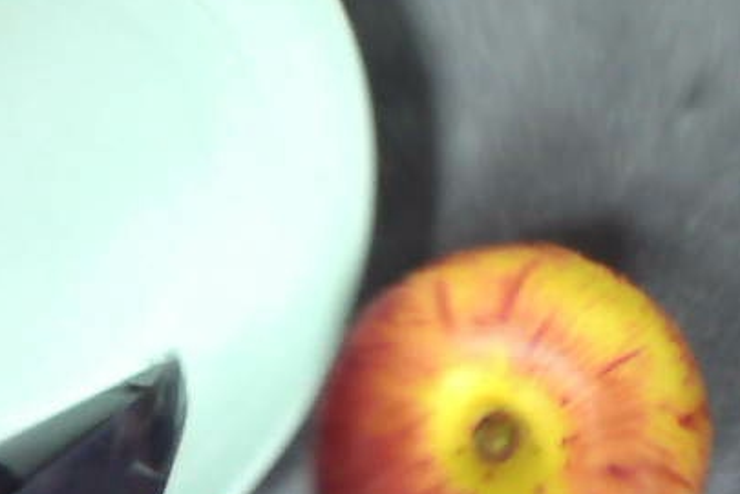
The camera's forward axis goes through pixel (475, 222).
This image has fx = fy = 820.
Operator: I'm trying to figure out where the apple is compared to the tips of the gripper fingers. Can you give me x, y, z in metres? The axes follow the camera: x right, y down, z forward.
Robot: (0.007, 0.007, -0.005)
